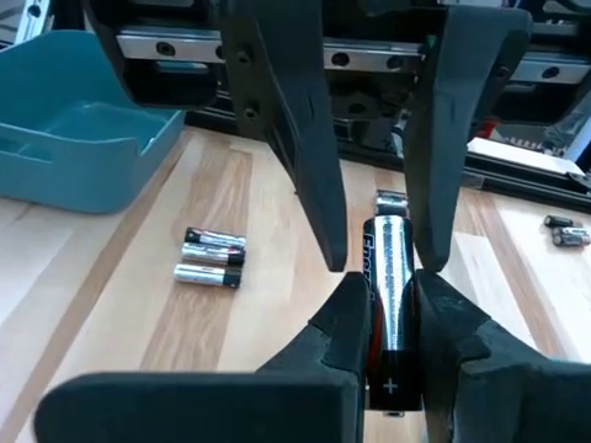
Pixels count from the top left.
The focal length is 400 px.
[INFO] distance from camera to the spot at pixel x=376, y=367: 9 cm
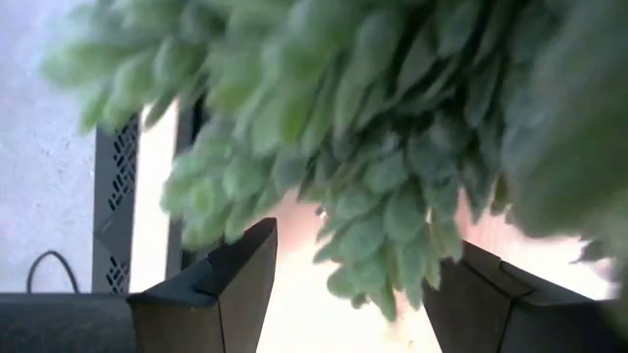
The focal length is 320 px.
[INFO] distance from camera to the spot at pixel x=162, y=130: 12 cm
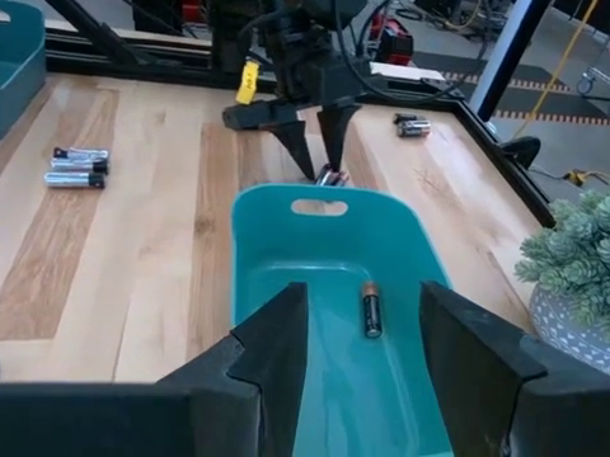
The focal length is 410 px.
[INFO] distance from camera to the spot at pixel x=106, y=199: 40 cm
